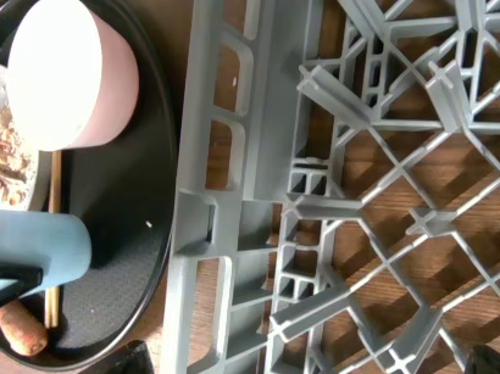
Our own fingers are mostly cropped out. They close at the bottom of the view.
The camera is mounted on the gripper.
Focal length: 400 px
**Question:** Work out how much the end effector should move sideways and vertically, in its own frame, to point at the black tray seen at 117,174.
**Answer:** Left: 16.4 cm, then down: 3.7 cm.

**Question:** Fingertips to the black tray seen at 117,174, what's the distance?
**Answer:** About 30.8 cm.

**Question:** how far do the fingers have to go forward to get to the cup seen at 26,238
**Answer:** About 19.0 cm.

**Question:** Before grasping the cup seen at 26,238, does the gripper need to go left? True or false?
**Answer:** True.

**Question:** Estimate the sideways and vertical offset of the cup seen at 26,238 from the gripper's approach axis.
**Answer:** Left: 21.0 cm, then down: 6.5 cm.

